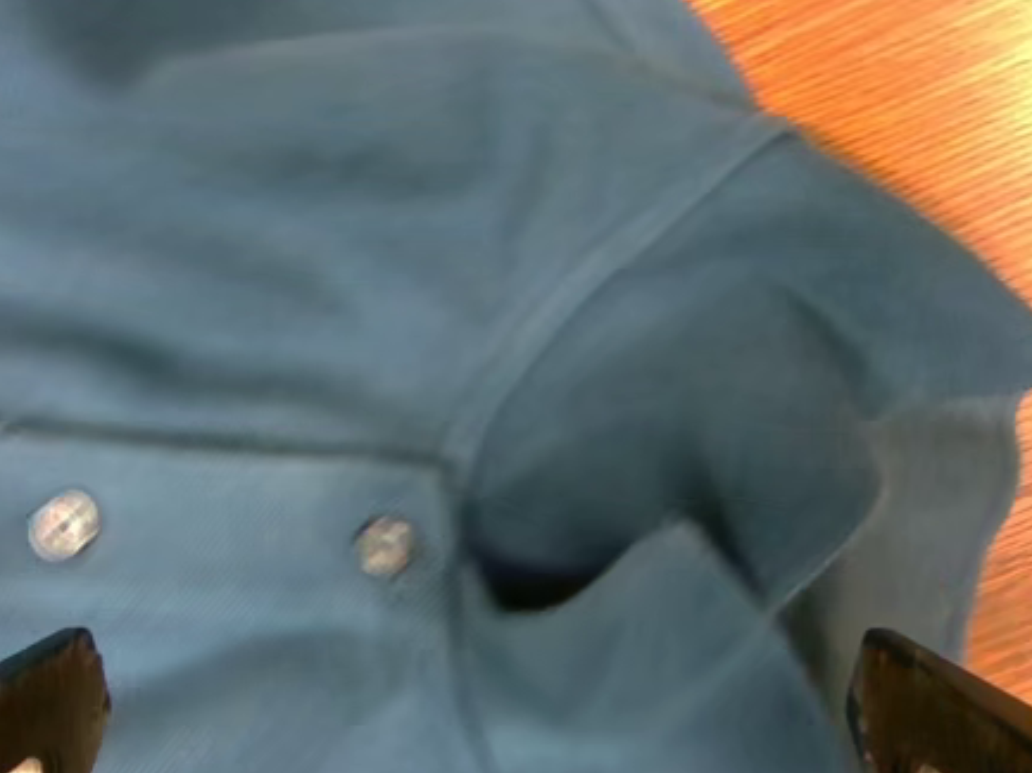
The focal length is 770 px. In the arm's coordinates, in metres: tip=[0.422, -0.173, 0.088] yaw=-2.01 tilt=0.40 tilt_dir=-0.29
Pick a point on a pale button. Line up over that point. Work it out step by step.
Pale button: pixel (384, 538)
Spot straight below the gripper: (506, 501)
Offset right in the image ≈ -0.031 m
Offset up in the image ≈ -0.009 m
Image right, in the arm's axes = (cos(yaw), sin(yaw)) = (cos(-2.01), sin(-2.01)) = (-0.425, -0.905)
Image up, in the arm's axes = (-sin(yaw), cos(yaw)) = (0.905, -0.425)
Move = offset right × image right + offset up × image up = -0.031 × (-0.425, -0.905) + (-0.009) × (0.905, -0.425) = (0.005, 0.032) m
New position = tip + move = (0.422, -0.173) + (0.005, 0.032) = (0.427, -0.141) m
Distance to move = √(0.005² + 0.032²) = 0.032 m
Lined up before moving (within 0.02 m)? 0.032 ≥ 0.02, so no
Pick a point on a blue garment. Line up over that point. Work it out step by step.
Blue garment: pixel (288, 250)
Spot straight below the gripper: (506, 501)
Offset right in the image ≈ -0.056 m
Offset up in the image ≈ 0.064 m
Image right, in the arm's axes = (cos(yaw), sin(yaw)) = (cos(-2.01), sin(-2.01)) = (-0.425, -0.905)
Image up, in the arm's axes = (-sin(yaw), cos(yaw)) = (0.905, -0.425)
Move = offset right × image right + offset up × image up = -0.056 × (-0.425, -0.905) + 0.064 × (0.905, -0.425) = (0.082, 0.023) m
New position = tip + move = (0.422, -0.173) + (0.082, 0.023) = (0.504, -0.150) m
Distance to move = √(0.082² + 0.023²) = 0.085 m
Lined up before moving (within 0.02 m)? 0.085 ≥ 0.02, so no
